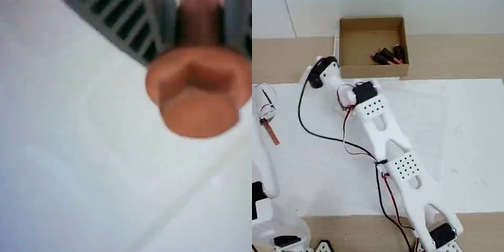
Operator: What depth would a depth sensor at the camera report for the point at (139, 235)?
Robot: 242 millimeters.
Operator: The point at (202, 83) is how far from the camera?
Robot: 66 millimeters.
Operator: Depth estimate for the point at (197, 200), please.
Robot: 232 millimeters.
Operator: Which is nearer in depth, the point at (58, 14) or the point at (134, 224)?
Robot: The point at (58, 14).
